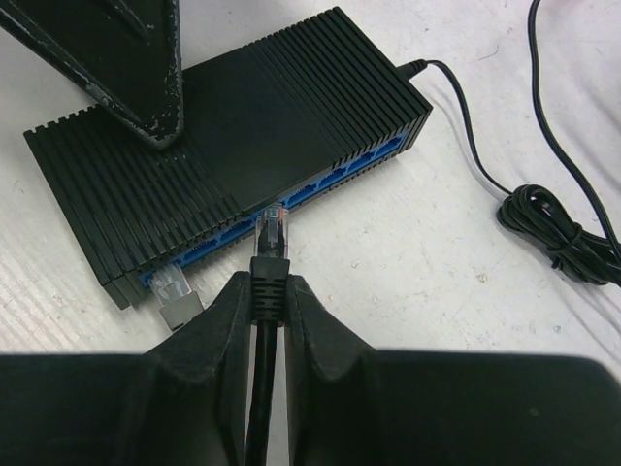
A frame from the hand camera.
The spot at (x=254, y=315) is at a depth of 133 mm.
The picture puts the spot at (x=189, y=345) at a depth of 81 mm.
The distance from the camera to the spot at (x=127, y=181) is 141 mm.
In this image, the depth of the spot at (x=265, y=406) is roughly 123 mm.
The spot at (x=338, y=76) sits 172 mm from the camera.
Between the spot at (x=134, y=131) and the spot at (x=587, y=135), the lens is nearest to the spot at (x=134, y=131).
